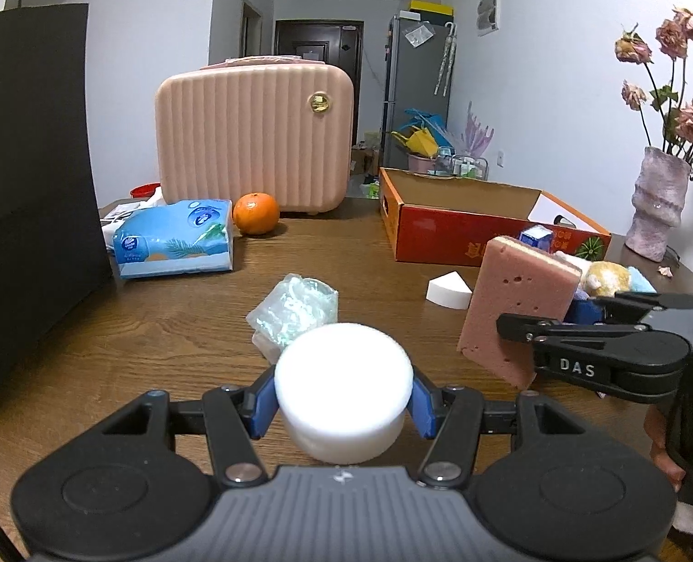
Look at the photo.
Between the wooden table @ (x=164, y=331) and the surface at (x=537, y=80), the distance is 182.0 cm.
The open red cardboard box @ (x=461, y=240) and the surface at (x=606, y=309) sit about 21.0 cm from each other.
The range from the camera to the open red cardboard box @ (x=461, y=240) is 39.2 cm.
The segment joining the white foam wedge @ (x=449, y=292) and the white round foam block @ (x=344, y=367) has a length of 22.6 cm.
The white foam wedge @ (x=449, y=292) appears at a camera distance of 32.2 cm.
